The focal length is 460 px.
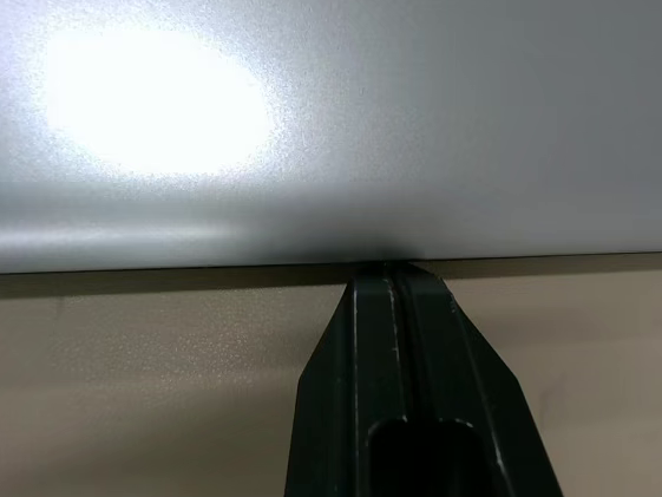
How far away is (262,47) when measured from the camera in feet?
0.271

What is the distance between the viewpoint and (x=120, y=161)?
8.2cm

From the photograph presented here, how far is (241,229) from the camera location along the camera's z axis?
0.286 feet

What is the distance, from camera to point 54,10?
77mm

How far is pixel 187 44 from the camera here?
81 mm

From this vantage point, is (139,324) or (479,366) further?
(139,324)

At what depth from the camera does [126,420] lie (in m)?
0.095

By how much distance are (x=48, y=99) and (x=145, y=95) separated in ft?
0.052

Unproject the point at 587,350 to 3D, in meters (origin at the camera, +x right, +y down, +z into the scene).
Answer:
(0.058, 0.023, 0.103)

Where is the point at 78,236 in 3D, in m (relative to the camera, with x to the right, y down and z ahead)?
(-0.045, -0.002, 0.085)

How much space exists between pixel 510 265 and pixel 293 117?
0.054 m

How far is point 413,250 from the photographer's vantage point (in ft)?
0.300

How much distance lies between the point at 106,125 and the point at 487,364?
7.3cm

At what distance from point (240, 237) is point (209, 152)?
1.6cm

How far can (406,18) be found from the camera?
85mm

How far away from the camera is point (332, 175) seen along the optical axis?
8.6cm

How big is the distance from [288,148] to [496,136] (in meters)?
0.041

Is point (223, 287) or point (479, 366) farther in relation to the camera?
point (223, 287)

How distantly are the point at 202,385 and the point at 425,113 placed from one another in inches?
2.70

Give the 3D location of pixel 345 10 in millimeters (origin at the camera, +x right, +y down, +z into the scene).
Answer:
(3, -44, 84)
